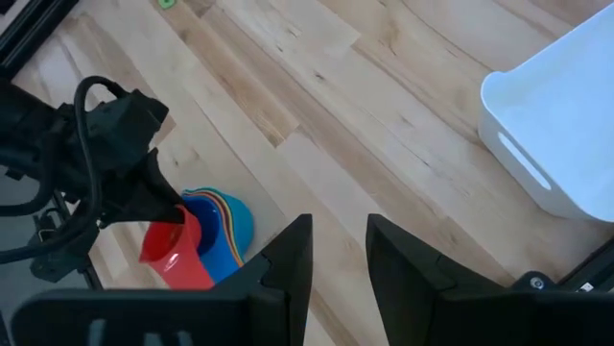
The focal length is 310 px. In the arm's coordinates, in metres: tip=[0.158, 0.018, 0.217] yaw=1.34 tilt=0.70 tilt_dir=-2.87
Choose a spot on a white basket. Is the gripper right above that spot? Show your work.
White basket: pixel (547, 125)
Going straight down, the gripper lands at: (407, 244)
Gap right in the picture ~ 0.137 m
Gap up in the picture ~ 0.108 m
Picture right, in the arm's axes = (cos(yaw), sin(yaw)) = (cos(1.34), sin(1.34)) = (0.229, 0.973)
Picture up, in the arm's axes = (-sin(yaw), cos(yaw)) = (-0.973, 0.229)
Move = gap right * picture right + gap up * picture up = 0.137 * (0.229, 0.973) + 0.108 * (-0.973, 0.229) = (-0.074, 0.158) m
Target = tip + move = (0.158, 0.018) + (-0.074, 0.158) = (0.084, 0.176) m
Length of the move = sqrt((-0.074)**2 + 0.158**2) = 0.174 m
Lined up (within 0.02 m)? 0.174 >= 0.02, so no
